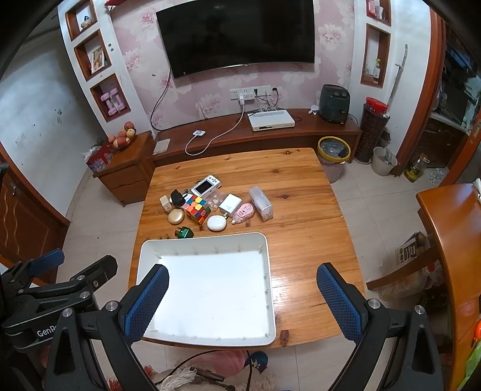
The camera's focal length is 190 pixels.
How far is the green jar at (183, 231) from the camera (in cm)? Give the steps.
Physical span ≈ 5.1 cm
Endpoints: (174, 232), (193, 231)
Span in the image = √((193 - 174)² + (232 - 231)²) = 19 px
Distance = focal length × physical span / span in the image = 190 × 5.1 / 19 = 51.0 cm
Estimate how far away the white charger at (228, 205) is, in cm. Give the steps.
Physical span ≈ 5.8 cm
Endpoints: (224, 212), (236, 196)
Span in the image = √((236 - 224)² + (212 - 196)²) = 20 px
Distance = focal length × physical span / span in the image = 190 × 5.8 / 20 = 55.1 cm
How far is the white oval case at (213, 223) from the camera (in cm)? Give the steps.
Physical span ≈ 5.7 cm
Endpoints: (206, 223), (227, 223)
Span in the image = 227 - 206 = 21 px
Distance = focal length × physical span / span in the image = 190 × 5.7 / 21 = 51.6 cm
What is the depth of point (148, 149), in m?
1.233
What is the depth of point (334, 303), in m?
0.087
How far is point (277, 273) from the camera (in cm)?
42.4
